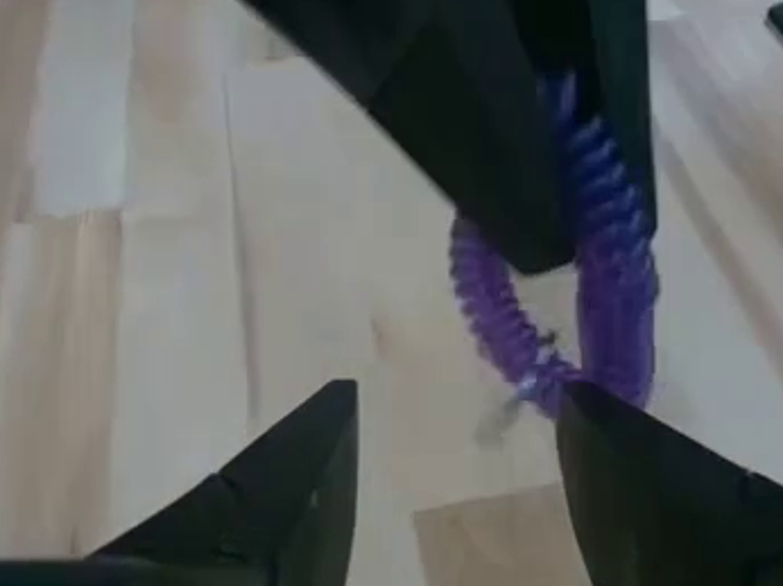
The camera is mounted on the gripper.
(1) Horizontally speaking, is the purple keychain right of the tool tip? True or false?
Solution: True
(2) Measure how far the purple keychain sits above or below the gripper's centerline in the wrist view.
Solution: Up 30 mm
